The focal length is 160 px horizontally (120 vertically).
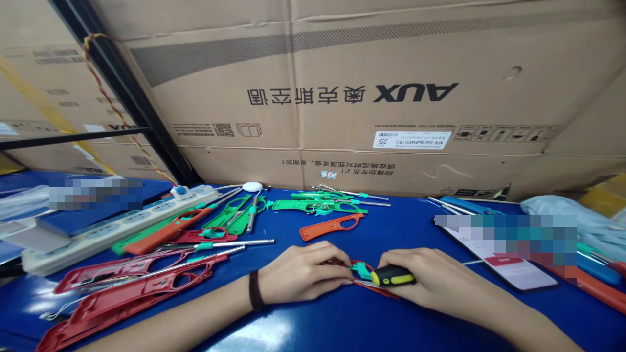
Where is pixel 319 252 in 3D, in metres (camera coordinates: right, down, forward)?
(0.002, 0.136, 0.211)

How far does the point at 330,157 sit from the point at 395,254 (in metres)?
0.282

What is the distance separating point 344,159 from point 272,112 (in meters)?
0.213

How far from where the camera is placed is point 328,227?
0.327 meters

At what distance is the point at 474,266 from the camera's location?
256mm

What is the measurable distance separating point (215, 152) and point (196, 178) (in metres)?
0.172

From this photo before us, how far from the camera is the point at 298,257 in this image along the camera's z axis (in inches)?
8.06

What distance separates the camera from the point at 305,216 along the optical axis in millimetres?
362

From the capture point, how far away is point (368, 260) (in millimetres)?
257

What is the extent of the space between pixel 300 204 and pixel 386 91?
355mm

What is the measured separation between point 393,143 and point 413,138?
3.9 cm

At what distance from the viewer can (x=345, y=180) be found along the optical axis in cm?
43.8

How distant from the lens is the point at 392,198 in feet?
1.439

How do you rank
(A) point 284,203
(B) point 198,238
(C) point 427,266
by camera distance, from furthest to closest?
(A) point 284,203, (B) point 198,238, (C) point 427,266

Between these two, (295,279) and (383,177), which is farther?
(383,177)

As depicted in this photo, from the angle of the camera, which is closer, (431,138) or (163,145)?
(431,138)

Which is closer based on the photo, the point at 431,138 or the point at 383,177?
the point at 431,138

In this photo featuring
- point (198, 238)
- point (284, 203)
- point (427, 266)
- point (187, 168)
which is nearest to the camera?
point (427, 266)

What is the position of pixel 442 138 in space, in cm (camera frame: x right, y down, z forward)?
(25.7, -10.2, 32.4)

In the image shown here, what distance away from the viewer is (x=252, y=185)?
0.478 meters

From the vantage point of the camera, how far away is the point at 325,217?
0.359 m

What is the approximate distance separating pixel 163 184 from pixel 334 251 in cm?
63.4

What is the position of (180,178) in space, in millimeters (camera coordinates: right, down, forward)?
(-424, 9, 484)
